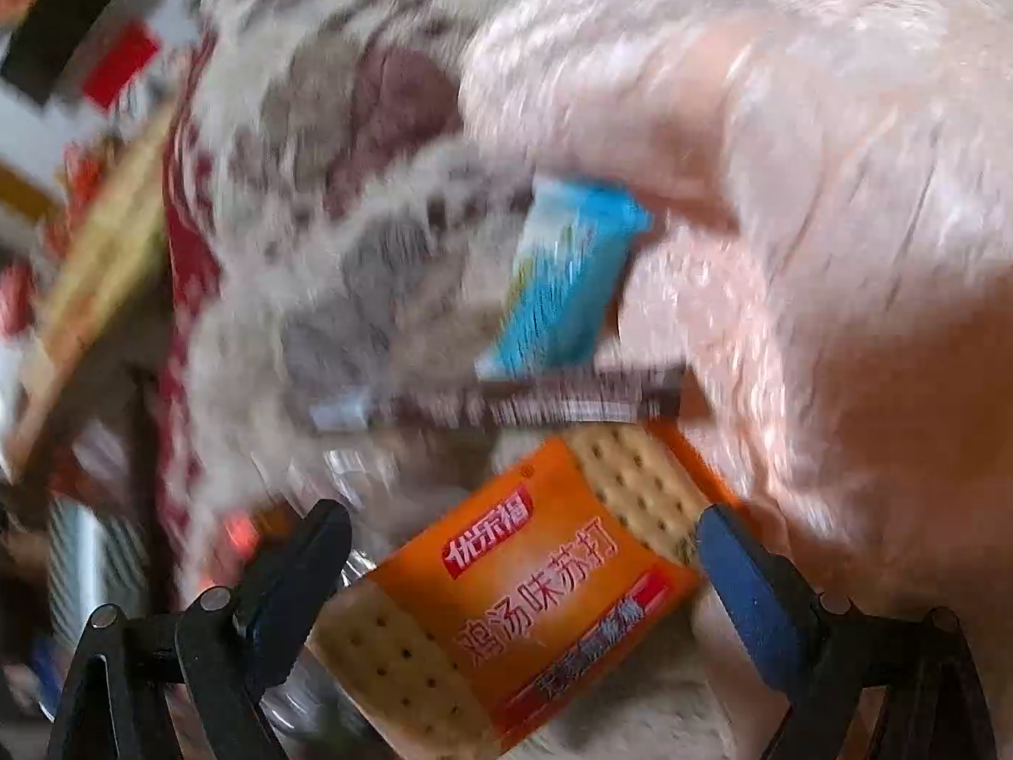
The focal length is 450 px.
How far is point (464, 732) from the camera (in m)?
0.09
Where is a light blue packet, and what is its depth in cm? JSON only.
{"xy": [579, 235], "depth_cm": 13.7}
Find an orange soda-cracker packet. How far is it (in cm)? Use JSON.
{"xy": [470, 637], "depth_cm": 9.5}
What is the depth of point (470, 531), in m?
0.11
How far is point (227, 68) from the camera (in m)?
0.23
